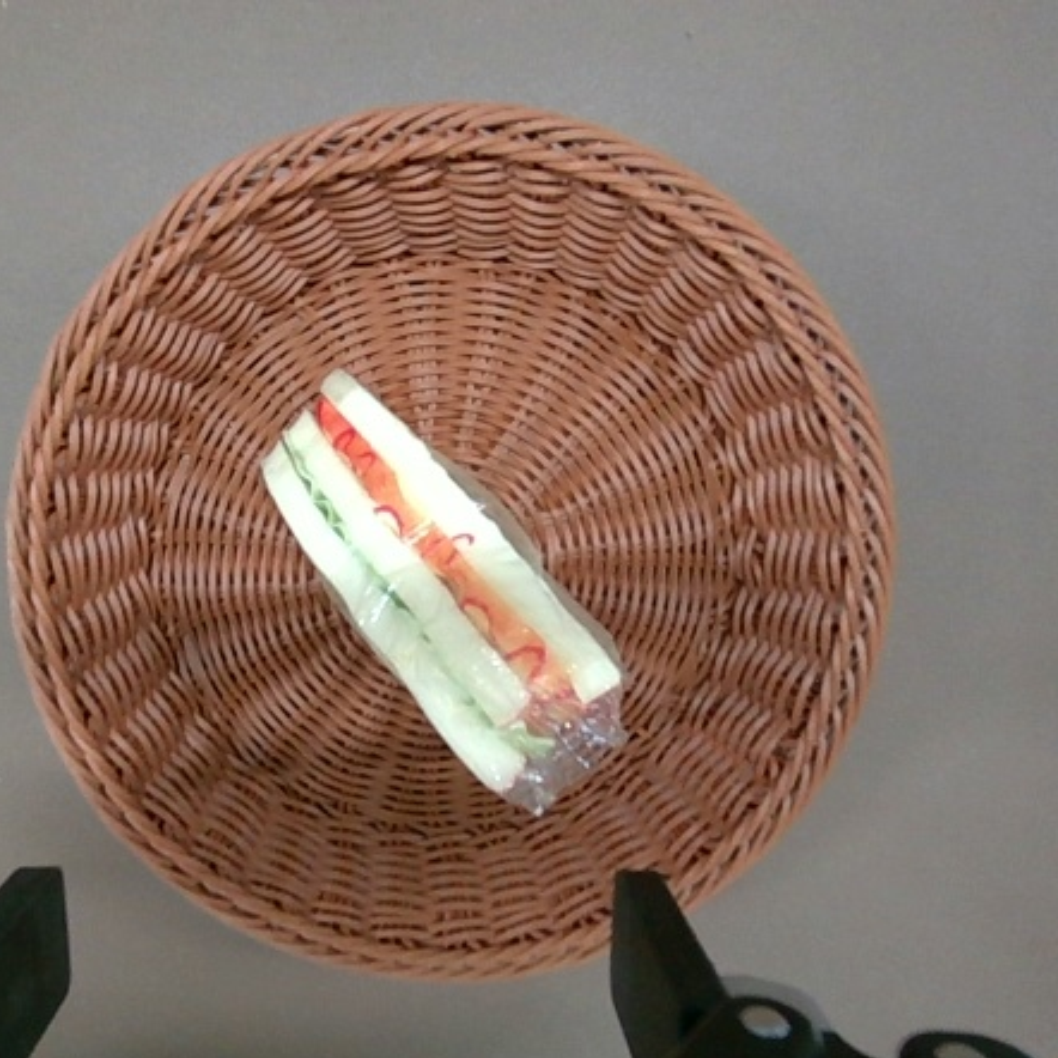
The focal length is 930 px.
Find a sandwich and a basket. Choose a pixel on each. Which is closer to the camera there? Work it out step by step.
Sandwich: at (432, 587), depth ≈ 26.5 cm
Basket: at (195, 360), depth ≈ 32.7 cm
Comparison: 26.5 < 32.7
Answer: sandwich
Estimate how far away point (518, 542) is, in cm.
26.8
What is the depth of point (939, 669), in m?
0.367
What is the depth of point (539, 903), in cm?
34.2
